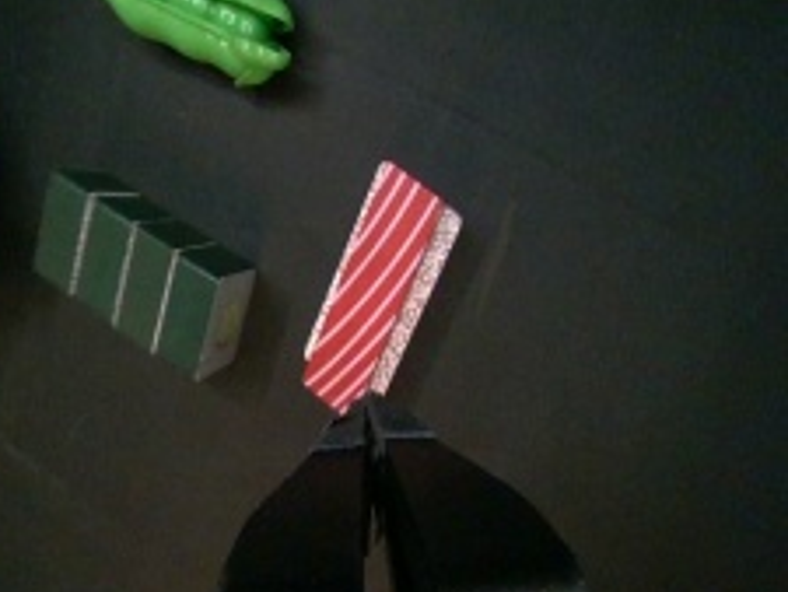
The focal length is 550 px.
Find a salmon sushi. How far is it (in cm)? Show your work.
Position in the image: (379, 281)
Edges: (334, 274), (421, 312)
Size in the image = sqrt((421 - 334)^2 + (312 - 274)^2) = 95 px
Real size: about 3.6 cm
Depth = focal length * real size / size in the image = 550 * 3.6 / 95 = 20.8 cm
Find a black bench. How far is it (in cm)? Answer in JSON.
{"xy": [611, 127], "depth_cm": 20.9}
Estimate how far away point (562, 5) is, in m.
0.21
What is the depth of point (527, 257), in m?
0.22
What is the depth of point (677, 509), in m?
0.22
